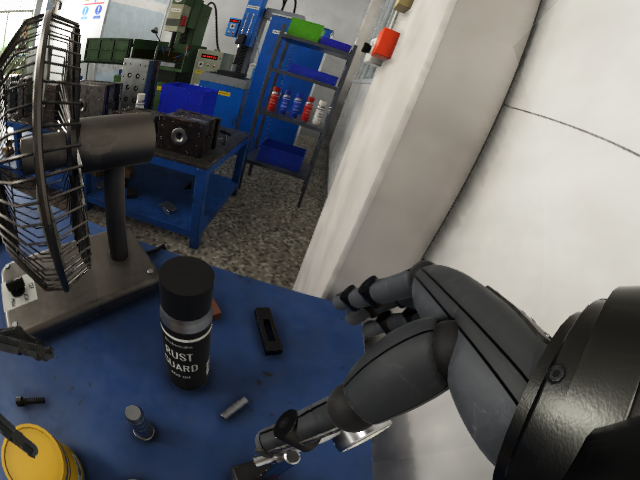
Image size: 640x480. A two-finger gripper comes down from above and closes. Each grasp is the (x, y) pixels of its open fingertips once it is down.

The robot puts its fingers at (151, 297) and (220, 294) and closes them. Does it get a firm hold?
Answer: Yes

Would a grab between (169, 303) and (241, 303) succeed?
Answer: No

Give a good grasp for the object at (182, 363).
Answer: [[150, 294], [222, 297]]

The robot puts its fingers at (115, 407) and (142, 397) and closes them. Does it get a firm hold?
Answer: No

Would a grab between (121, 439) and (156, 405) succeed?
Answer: Yes

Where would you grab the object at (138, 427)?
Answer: [[124, 429], [153, 414]]

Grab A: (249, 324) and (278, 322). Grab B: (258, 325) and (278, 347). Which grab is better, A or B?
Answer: A

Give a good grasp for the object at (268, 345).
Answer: [[253, 332], [280, 330]]

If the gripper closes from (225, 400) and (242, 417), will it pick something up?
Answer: Yes

